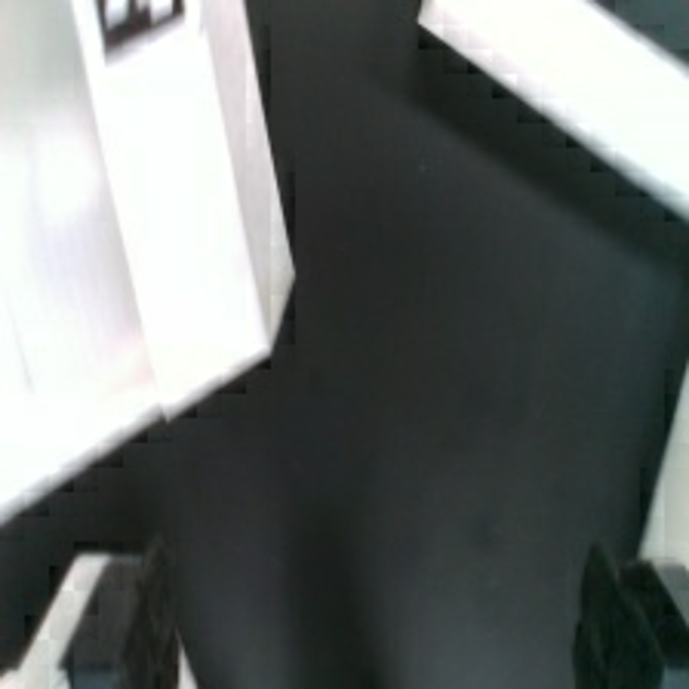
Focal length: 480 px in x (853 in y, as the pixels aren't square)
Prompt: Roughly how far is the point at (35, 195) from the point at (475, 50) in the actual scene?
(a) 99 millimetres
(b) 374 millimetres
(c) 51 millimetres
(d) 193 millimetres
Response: d

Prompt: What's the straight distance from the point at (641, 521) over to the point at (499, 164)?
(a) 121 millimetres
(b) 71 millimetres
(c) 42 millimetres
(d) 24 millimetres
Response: a

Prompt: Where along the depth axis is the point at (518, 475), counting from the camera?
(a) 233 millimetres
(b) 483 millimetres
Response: a

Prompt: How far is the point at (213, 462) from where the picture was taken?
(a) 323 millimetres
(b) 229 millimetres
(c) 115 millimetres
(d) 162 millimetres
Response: b

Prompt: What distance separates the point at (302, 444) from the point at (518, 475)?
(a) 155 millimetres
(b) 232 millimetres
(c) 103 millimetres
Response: c

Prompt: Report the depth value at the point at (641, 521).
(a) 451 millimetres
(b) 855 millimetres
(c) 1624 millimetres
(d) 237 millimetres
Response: d

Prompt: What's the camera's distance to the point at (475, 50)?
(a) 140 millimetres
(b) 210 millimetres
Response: b

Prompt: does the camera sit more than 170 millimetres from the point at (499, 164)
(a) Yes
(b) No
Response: a

